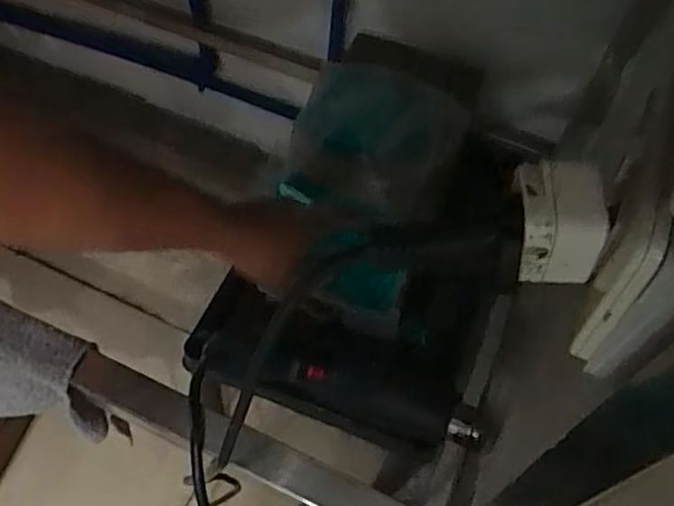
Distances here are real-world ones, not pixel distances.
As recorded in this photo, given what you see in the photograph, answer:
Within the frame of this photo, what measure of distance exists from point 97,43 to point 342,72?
61.4 cm

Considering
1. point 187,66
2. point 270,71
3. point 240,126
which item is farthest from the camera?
point 240,126

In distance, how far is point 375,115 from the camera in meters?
0.620

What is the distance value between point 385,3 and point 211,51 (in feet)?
0.926

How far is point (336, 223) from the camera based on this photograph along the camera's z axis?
2.031 feet

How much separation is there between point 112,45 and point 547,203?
102.7cm

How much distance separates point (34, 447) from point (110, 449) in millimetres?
97

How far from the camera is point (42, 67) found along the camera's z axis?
1169 millimetres

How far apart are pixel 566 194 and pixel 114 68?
108.1cm

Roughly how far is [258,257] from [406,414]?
0.707ft

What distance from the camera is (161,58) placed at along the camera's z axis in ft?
3.353

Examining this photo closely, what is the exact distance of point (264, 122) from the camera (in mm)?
1074

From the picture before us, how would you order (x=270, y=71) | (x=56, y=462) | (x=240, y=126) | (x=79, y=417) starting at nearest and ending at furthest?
(x=79, y=417)
(x=56, y=462)
(x=270, y=71)
(x=240, y=126)

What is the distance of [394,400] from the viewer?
22.94 inches

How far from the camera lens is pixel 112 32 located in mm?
1015

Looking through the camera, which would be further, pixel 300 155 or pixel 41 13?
pixel 41 13

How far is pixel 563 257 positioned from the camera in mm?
203

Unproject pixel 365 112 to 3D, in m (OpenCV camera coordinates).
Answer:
(0.029, -0.142, 0.617)

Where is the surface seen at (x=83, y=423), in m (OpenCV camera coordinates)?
(-0.171, 0.115, 0.412)

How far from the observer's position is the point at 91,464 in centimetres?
80.5

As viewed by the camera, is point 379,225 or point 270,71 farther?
point 270,71

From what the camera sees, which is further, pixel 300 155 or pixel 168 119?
pixel 168 119

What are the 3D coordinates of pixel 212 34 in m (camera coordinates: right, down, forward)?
(-0.185, -0.325, 0.914)
